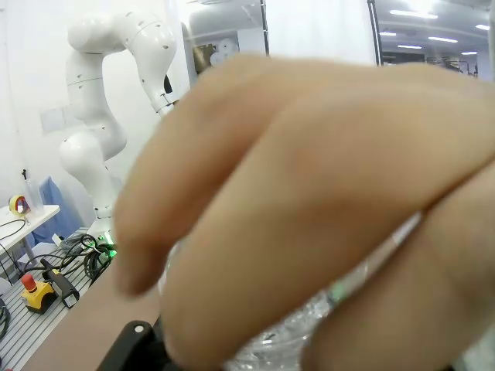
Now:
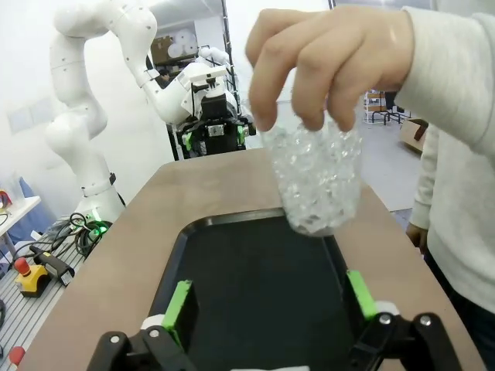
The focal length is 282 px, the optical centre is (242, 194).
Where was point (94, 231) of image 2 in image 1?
[105, 254]
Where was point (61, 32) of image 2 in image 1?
[75, 48]
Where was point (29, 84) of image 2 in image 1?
[62, 86]
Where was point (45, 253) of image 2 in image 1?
[54, 269]
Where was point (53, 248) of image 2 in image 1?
[63, 265]
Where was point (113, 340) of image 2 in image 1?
on the gripper
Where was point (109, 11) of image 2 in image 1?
[125, 28]
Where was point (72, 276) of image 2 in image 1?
[76, 299]
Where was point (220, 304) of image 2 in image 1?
out of view
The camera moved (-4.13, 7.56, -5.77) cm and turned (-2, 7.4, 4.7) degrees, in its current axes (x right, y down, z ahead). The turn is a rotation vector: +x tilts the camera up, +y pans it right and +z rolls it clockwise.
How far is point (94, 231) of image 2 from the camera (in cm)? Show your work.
Match in image 1: (105, 254)
Lens distortion: too large to triangulate
Estimated depth ≈ 73.6 cm
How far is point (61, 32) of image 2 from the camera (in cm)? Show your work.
Match in image 1: (75, 48)
Lens distortion: too large to triangulate
Estimated depth ≈ 53.5 cm
